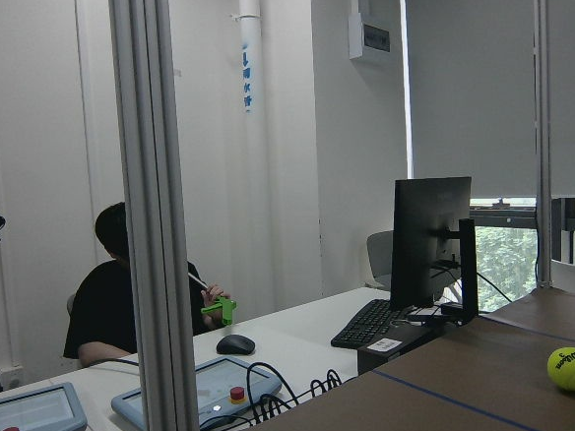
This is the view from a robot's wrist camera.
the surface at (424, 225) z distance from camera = 1.2 meters
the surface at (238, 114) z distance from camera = 2.9 meters
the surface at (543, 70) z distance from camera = 1.3 meters
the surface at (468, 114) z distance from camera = 2.8 meters
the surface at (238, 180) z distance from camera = 2.8 meters
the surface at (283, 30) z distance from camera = 2.6 meters
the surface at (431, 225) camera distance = 1.2 meters
